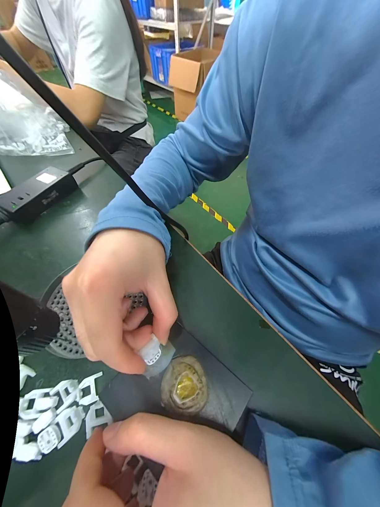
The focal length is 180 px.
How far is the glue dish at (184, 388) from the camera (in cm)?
15.7
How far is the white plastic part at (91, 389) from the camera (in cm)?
17.0
